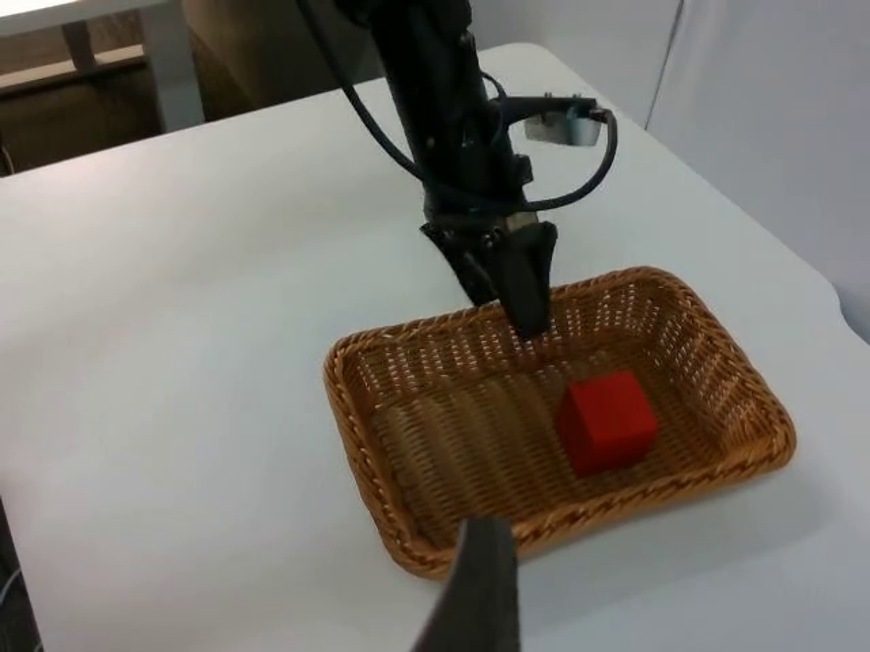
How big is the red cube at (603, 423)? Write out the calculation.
True size: about 7.0 cm
Edge pixels: (559, 434), (653, 412)
Size in the image = sqrt((653 - 559)^2 + (434 - 412)^2) = 97 px
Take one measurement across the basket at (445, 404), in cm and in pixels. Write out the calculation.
True size: about 30.2 cm
Edge pixels: (351, 467), (754, 369)
Size in the image = sqrt((754 - 351)^2 + (467 - 369)^2) = 415 px
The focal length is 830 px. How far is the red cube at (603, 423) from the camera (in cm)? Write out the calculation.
Distance = focal length * true size / size in the image = 830 * 7.0 / 97 = 59.9 cm
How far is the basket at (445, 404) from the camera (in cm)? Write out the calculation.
Distance = focal length * true size / size in the image = 830 * 30.2 / 415 = 60.4 cm
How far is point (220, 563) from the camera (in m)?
0.55
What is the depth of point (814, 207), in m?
0.75
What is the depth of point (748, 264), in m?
0.78
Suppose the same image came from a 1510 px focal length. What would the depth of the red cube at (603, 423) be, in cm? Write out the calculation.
Distance = focal length * true size / size in the image = 1510 * 7.0 / 97 = 109.0 cm
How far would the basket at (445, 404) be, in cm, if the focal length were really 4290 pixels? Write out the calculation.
Distance = focal length * true size / size in the image = 4290 * 30.2 / 415 = 312.2 cm
